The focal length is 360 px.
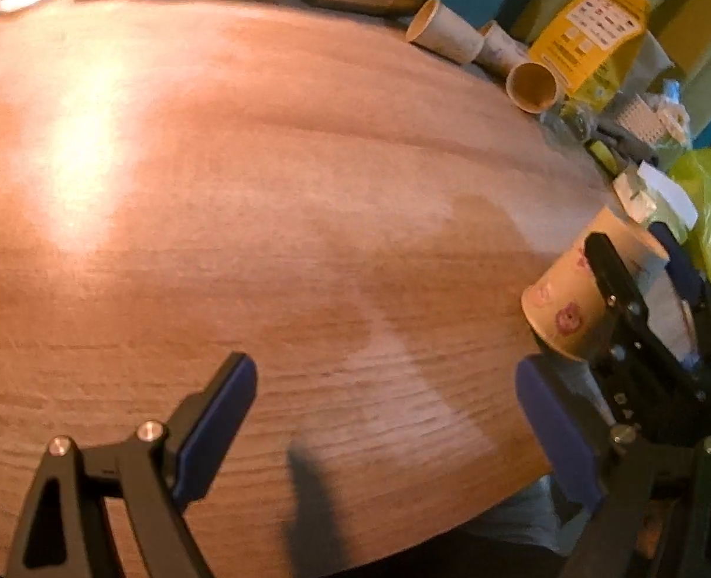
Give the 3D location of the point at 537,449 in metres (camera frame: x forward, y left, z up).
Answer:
(0.174, -0.102, -0.094)

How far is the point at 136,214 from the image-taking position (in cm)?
14.8

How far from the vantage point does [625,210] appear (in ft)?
1.244

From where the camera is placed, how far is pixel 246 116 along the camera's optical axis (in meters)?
0.204

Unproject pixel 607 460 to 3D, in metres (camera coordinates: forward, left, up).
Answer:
(0.061, -0.057, -0.041)

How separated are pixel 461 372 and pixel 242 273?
11.9cm

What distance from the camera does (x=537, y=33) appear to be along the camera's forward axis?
1.590ft

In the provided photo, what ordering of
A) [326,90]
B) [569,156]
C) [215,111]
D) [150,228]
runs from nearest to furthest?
[150,228], [215,111], [326,90], [569,156]

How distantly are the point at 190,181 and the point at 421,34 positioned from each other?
0.338m

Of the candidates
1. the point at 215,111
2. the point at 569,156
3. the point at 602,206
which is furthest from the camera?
the point at 569,156

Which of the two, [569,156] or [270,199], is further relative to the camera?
[569,156]

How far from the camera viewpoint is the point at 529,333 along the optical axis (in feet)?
0.694

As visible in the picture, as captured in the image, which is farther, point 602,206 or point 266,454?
point 602,206

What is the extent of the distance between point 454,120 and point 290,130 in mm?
172

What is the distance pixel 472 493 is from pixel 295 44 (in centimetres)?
36.0

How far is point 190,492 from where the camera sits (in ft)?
0.224

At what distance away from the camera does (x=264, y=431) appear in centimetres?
13.2

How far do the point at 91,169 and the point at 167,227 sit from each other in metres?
0.062

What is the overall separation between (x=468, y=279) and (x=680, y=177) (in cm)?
47.1

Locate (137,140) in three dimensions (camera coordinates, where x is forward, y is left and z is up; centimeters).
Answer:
(16.5, 12.6, 8.1)

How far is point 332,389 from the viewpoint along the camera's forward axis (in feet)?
0.494

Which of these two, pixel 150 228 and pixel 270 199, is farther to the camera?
pixel 270 199

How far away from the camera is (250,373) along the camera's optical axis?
11.5cm
